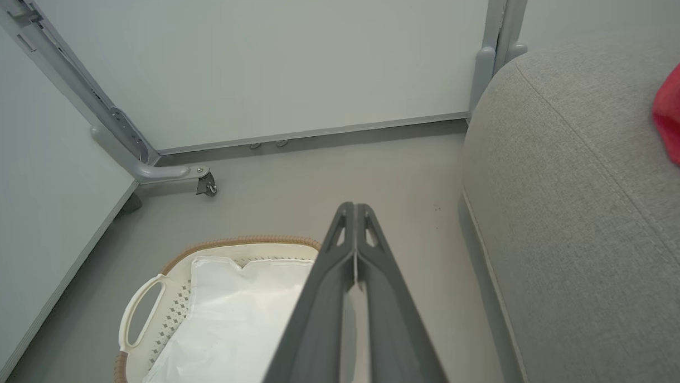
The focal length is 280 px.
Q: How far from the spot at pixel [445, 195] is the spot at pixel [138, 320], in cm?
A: Roughly 70.7 cm.
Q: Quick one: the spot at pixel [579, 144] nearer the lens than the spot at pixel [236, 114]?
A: Yes.
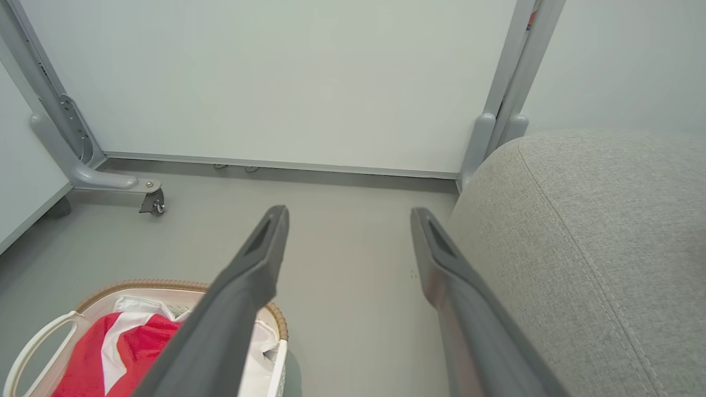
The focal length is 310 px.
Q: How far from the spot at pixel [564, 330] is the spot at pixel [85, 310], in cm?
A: Roughly 53.9 cm.
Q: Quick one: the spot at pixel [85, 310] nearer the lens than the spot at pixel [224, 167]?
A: Yes.
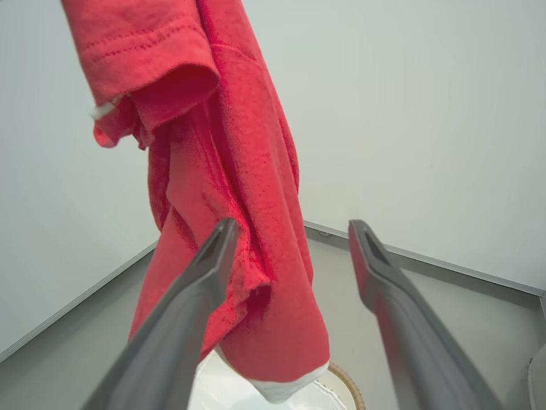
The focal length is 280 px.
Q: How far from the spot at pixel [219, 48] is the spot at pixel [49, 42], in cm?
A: Roughly 52.4 cm.
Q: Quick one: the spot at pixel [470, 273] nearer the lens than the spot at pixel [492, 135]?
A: No.
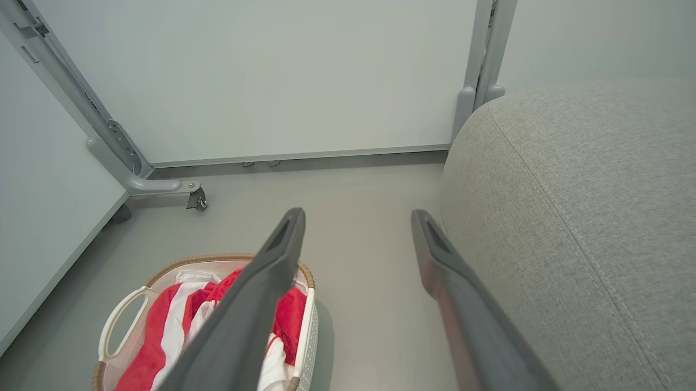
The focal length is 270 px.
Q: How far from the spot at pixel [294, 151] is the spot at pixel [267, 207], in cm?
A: Roughly 18.0 cm.
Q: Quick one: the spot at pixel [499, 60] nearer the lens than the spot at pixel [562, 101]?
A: No.
